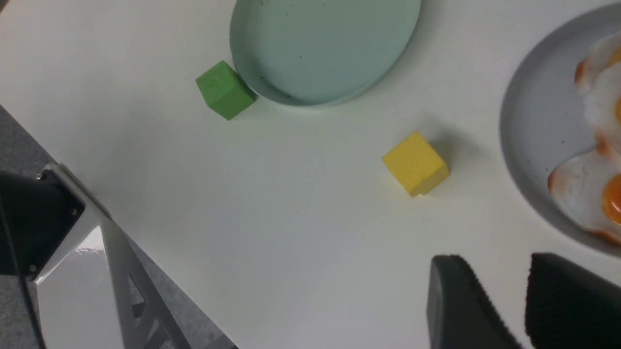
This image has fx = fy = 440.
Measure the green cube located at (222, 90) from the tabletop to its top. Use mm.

35 mm

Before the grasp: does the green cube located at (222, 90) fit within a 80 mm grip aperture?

Yes

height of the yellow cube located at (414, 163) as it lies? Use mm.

35 mm

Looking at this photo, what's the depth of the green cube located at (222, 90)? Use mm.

404 mm

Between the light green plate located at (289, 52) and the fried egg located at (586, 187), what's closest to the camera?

The fried egg

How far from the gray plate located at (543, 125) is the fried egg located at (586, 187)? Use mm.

55 mm

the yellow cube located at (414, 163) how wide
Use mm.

34 mm

